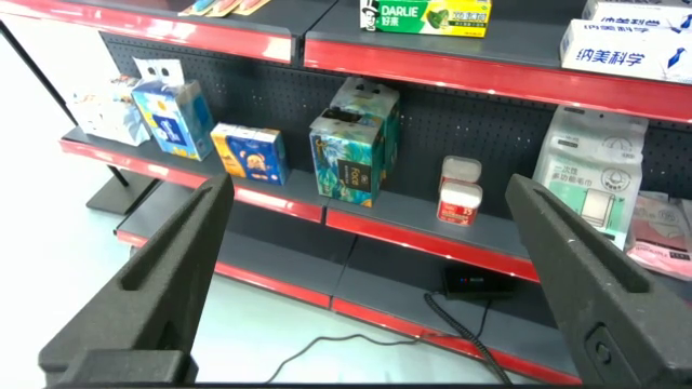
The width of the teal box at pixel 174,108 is 15.6 cm.
